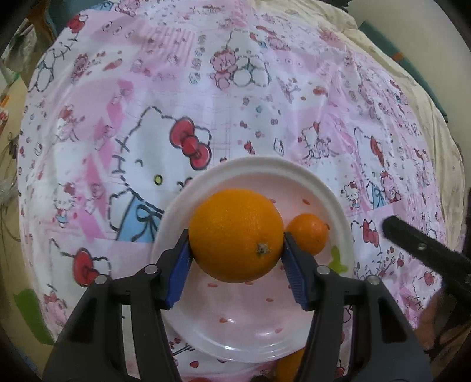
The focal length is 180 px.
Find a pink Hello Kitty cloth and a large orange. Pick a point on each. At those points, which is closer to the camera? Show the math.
Pink Hello Kitty cloth: at (144, 94), depth ≈ 16.3 cm
Large orange: at (236, 228), depth ≈ 9.3 cm
Comparison: 9.3 < 16.3
Closer: large orange
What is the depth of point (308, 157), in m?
0.207
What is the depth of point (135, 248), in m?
0.123
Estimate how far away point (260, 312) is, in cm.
14.7
